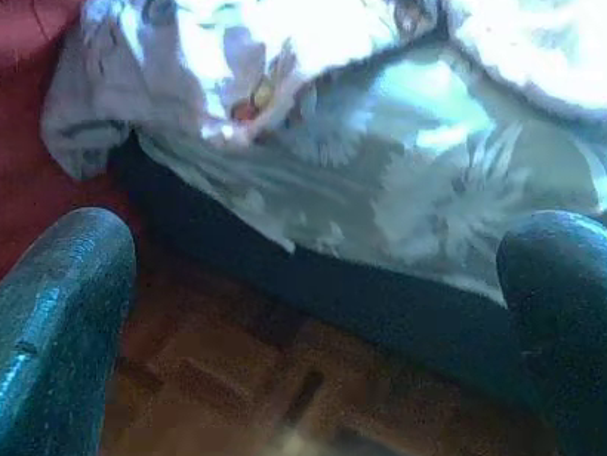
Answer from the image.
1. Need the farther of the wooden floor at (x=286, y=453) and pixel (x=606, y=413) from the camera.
wooden floor at (x=286, y=453)
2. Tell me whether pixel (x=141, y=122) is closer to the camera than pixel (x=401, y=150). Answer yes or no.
no
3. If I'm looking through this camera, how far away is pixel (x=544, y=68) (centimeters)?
48.1
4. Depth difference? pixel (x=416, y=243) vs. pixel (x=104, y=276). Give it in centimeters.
47.8
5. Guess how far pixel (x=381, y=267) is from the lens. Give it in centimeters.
60.8
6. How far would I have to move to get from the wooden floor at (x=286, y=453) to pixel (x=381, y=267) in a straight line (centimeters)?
29.6
